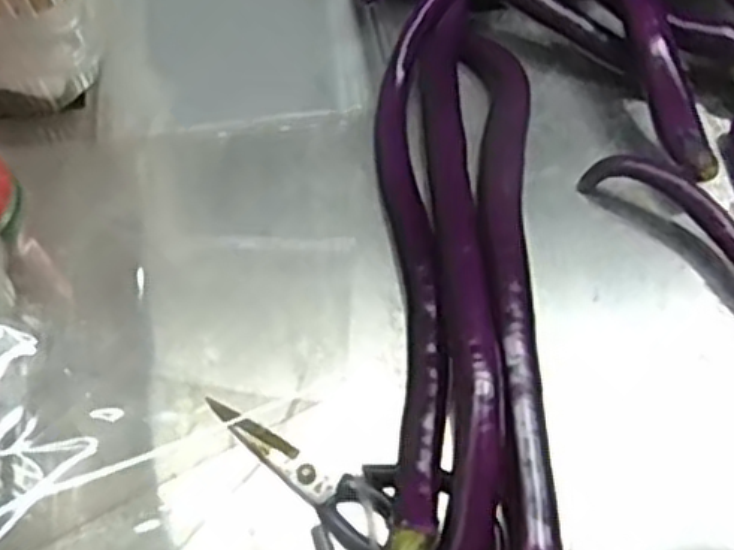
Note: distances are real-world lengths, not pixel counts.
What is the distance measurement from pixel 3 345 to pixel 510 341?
0.29 metres

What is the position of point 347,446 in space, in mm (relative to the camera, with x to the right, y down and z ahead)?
(-11, 100, 551)

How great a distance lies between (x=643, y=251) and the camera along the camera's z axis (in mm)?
612

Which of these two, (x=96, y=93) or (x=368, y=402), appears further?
(x=96, y=93)

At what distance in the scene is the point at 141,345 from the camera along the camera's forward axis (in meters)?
0.76

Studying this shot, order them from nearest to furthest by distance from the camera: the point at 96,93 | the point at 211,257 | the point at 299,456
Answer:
the point at 299,456 → the point at 211,257 → the point at 96,93

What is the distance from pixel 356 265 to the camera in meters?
0.62

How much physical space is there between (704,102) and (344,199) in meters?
0.27

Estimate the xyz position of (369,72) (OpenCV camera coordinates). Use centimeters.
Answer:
(0.2, -15.2, 69.6)

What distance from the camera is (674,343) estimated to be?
1.931ft

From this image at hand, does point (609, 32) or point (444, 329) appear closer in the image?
point (444, 329)

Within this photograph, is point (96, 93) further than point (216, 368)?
Yes

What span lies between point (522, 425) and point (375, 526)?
0.10 m

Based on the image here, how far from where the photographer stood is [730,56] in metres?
0.64

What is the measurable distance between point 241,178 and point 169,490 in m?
0.22

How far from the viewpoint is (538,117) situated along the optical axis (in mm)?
663

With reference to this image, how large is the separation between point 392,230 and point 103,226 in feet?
0.81

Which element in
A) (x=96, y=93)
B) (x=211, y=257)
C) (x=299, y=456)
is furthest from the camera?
(x=96, y=93)

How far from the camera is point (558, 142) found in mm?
653

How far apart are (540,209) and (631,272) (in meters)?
0.07

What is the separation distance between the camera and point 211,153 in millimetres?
656

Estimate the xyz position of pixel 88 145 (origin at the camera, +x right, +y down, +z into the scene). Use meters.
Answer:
(-0.208, -0.097, 0.699)

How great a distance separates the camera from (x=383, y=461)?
1.782ft
